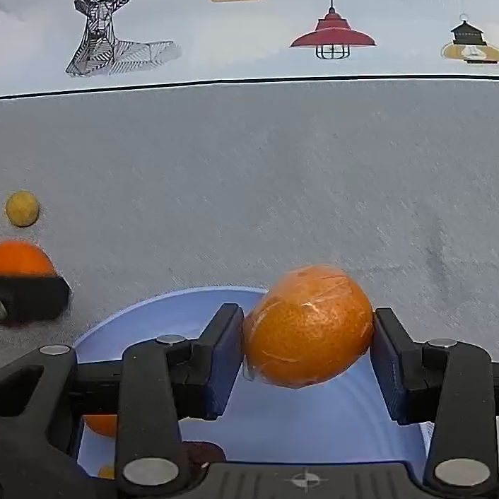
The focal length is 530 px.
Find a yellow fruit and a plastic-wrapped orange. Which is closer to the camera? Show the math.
Yellow fruit: pixel (23, 207), depth ≈ 35.2 cm
Plastic-wrapped orange: pixel (310, 325), depth ≈ 12.9 cm
Depths: 12.9 < 35.2
Closer: plastic-wrapped orange
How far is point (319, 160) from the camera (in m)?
0.393
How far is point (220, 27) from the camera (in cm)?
53.0
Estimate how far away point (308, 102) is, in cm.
44.4
